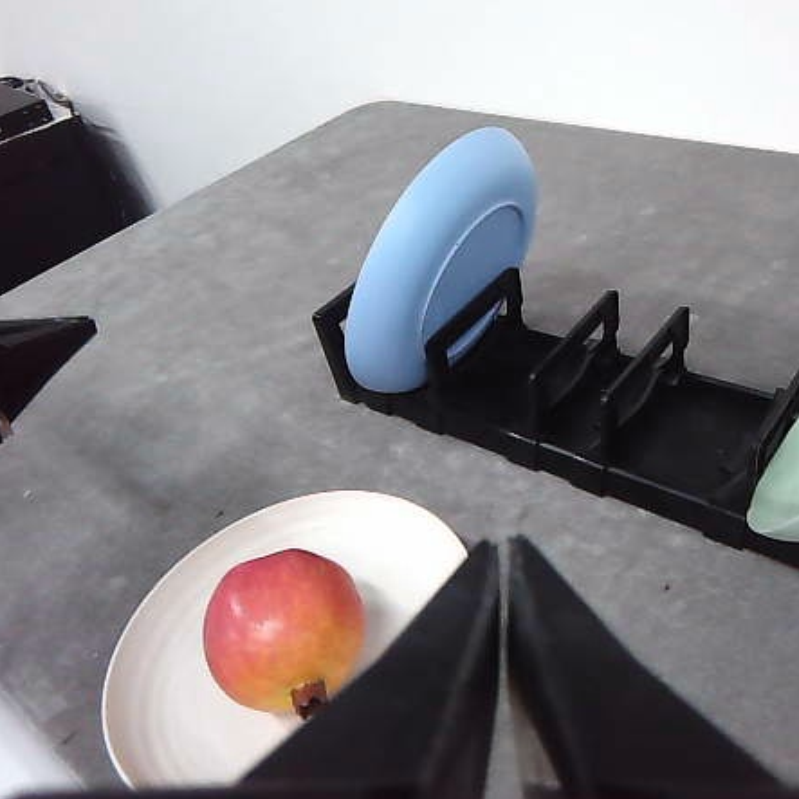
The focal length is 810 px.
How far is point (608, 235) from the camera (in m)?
0.76
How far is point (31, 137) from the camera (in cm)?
156.1
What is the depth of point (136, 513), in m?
0.56
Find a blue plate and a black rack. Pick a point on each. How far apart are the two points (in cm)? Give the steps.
Blue plate: pixel (459, 228), depth ≈ 49.2 cm
Black rack: pixel (662, 437), depth ≈ 52.9 cm
Offset across the image ≈ 18.4 cm
Depth offset = 52.9 - 49.2 = 3.7 cm
Total distance = √(offset across the image² + depth offset²) = √(18.4² + 3.7²) = 18.8 cm
